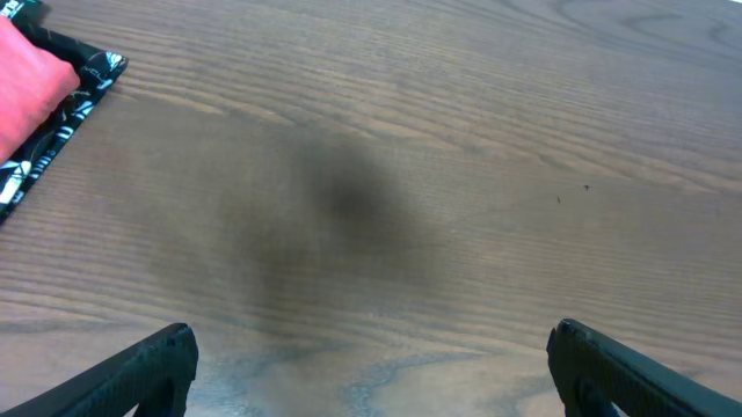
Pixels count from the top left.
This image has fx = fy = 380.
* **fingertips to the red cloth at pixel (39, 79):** 29.2 cm.
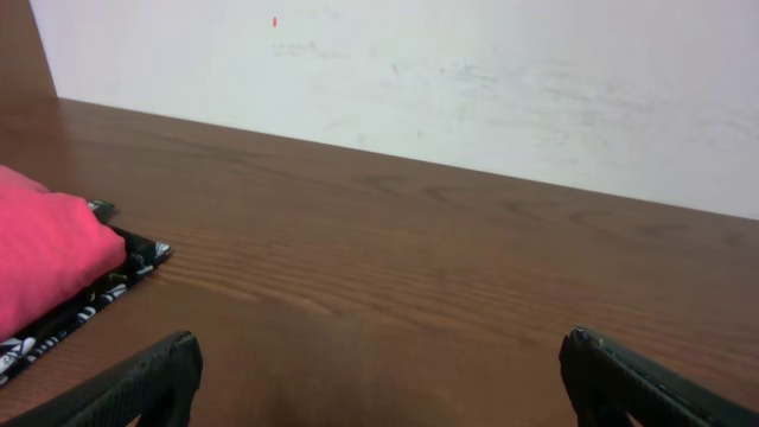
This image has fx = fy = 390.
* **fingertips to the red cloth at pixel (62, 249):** 25.3 cm.
